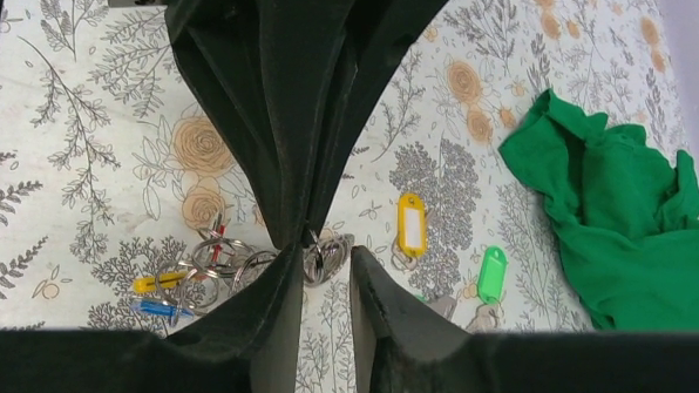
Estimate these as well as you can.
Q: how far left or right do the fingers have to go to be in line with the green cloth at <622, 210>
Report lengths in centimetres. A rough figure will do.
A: Right by 25 cm.
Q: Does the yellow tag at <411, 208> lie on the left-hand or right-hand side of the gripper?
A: Right.
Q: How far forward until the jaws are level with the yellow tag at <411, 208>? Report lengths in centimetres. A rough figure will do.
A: 13 cm.
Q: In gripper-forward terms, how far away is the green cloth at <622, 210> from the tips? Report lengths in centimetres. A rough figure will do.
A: 16 cm.
